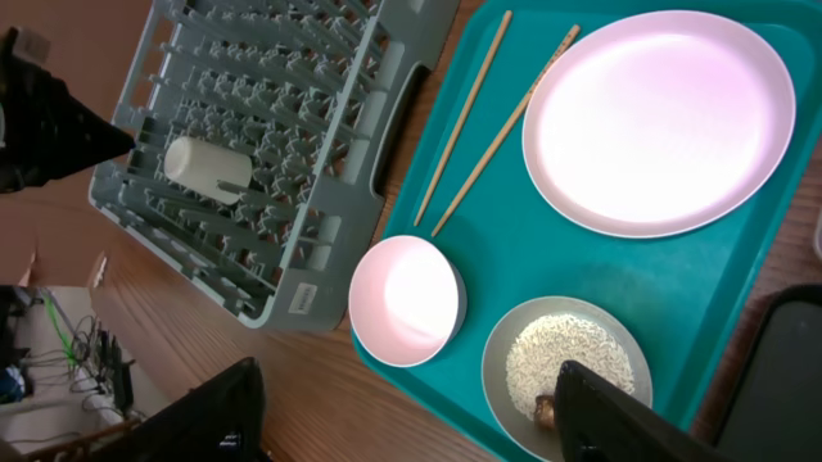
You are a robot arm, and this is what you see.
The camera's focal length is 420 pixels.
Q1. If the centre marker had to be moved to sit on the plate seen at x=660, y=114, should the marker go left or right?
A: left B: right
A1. B

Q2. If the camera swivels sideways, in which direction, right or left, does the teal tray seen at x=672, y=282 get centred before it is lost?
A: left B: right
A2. B

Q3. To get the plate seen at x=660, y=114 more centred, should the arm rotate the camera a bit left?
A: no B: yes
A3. A

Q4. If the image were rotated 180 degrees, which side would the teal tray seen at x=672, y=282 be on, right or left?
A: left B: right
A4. A

